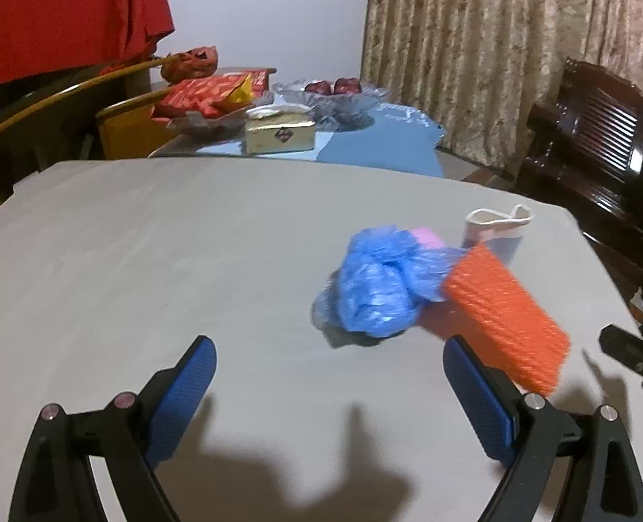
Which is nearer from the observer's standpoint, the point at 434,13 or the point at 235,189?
the point at 235,189

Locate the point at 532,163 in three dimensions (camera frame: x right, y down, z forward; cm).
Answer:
(87.7, -40.9, 98.2)

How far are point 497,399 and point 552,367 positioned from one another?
17.0 centimetres

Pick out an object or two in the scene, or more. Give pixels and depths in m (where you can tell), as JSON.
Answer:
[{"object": "small pink scrap", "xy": [426, 236]}, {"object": "cream box", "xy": [279, 134], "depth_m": 0.467}, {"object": "smooth grey tablecloth", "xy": [132, 257], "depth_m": 0.285}, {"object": "glass fruit bowl", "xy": [338, 100]}]

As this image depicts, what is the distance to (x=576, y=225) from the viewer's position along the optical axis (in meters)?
0.371

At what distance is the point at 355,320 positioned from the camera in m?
0.198

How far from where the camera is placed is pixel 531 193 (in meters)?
1.035

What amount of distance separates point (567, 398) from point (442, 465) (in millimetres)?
127

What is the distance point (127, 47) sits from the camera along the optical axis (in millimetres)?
680

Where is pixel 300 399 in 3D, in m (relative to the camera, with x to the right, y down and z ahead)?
(-0.014, 0.091, 0.183)

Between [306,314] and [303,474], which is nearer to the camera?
[303,474]

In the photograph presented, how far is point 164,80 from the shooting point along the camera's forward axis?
43.06 inches

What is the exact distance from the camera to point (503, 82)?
4.821 ft

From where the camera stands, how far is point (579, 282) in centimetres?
26.6

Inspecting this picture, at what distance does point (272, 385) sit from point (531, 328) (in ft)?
0.649

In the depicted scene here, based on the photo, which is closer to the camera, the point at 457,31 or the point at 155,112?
the point at 155,112

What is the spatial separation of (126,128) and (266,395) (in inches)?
43.40

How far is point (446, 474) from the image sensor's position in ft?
0.456
